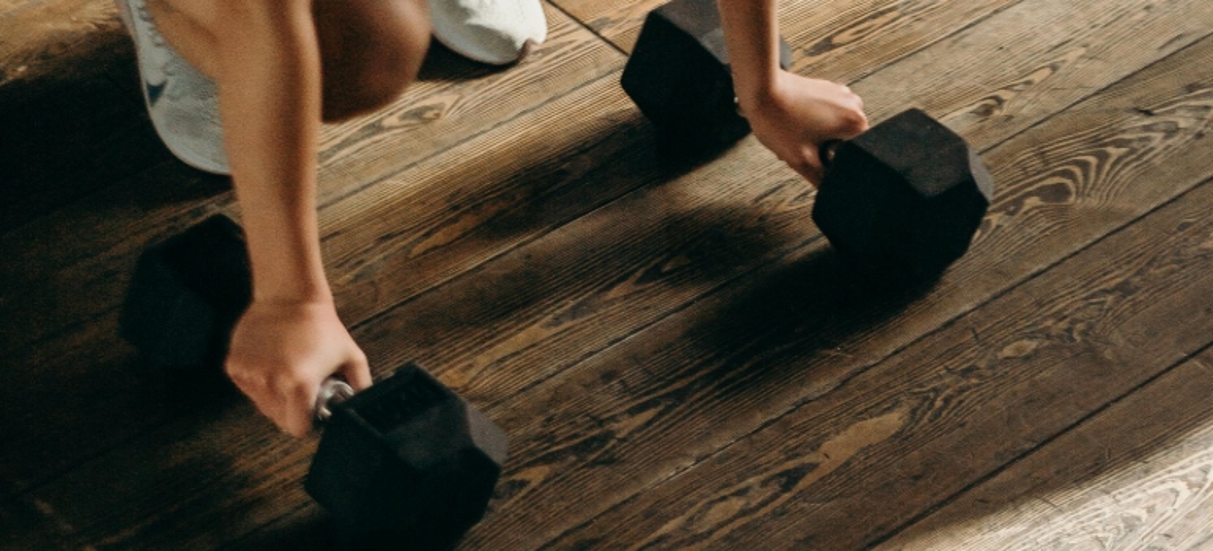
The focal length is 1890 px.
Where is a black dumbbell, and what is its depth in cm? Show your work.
Position in the image: (903, 197)
Endpoints: (813, 221), (988, 175)
Span in the image = sqrt((988 - 813)^2 + (221 - 175)^2) = 181 px
Physical span ≈ 14.0 cm
Depth = focal length * physical span / span in the image = 1890 * 14.0 / 181 = 146.2 cm
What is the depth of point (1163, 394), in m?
1.42
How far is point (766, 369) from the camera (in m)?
1.46
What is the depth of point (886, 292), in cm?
151.2
